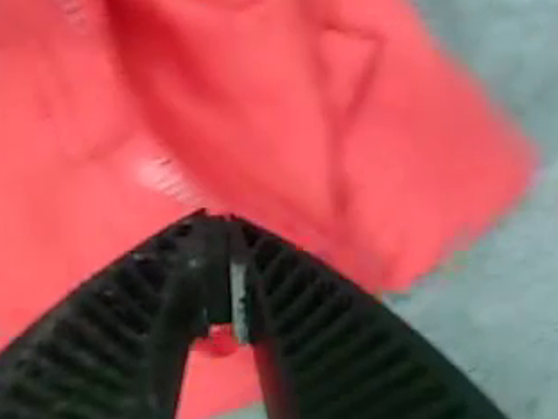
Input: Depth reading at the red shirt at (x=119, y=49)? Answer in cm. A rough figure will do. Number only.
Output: 19
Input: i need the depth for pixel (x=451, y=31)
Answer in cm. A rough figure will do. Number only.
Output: 20
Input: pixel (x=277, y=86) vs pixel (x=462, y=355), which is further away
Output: pixel (x=462, y=355)
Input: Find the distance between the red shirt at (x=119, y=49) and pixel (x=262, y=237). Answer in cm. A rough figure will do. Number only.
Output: 8
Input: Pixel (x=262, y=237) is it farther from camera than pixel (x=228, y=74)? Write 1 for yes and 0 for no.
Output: 0
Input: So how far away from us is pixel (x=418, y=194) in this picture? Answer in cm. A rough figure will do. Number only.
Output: 22
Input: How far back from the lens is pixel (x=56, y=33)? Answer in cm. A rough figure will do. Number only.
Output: 18
